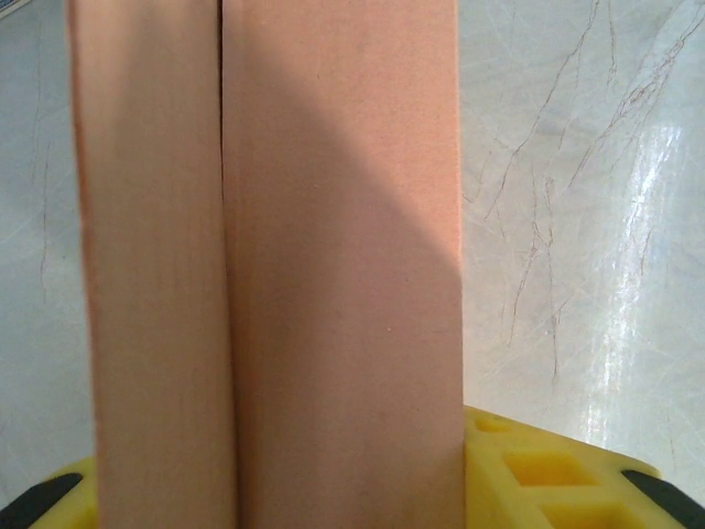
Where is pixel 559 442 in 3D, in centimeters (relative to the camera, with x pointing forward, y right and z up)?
(7.2, 3.6, -3.0)

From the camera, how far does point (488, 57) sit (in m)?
0.171

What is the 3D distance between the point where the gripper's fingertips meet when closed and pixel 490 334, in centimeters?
9.6

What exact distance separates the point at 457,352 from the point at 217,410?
0.038m

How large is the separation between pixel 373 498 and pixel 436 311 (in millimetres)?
32

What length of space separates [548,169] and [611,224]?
0.105ft

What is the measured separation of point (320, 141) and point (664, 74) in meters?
0.165

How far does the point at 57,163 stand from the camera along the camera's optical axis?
0.195 metres

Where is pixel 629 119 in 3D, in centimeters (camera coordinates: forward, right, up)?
(16.4, 10.8, 5.6)

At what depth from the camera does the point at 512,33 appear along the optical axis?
0.170 m

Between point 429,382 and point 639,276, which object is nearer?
point 429,382

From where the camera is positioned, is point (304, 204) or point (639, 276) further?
point (639, 276)

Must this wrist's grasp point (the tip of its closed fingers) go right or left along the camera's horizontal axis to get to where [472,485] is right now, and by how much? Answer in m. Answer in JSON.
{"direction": "right", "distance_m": 0.019}

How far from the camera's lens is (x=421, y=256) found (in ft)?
0.226

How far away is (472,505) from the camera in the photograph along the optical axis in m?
0.066

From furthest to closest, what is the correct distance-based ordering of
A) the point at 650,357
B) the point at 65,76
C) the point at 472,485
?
the point at 65,76
the point at 650,357
the point at 472,485

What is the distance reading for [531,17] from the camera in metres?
0.169

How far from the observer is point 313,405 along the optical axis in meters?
0.070

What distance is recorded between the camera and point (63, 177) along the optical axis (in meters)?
0.195

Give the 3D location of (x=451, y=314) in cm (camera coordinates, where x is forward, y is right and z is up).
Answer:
(6.9, 1.7, -0.8)

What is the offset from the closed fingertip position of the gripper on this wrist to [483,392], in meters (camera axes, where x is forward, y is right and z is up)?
(0.077, 0.053, -0.015)

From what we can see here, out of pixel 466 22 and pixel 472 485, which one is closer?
pixel 472 485

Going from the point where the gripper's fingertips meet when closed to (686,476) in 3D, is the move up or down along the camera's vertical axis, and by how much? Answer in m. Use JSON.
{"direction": "down", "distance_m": 0.043}

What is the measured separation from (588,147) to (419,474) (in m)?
0.149

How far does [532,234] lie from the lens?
16.8cm

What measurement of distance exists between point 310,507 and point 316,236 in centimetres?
4.4

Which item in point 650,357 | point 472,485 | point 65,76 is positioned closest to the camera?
point 472,485
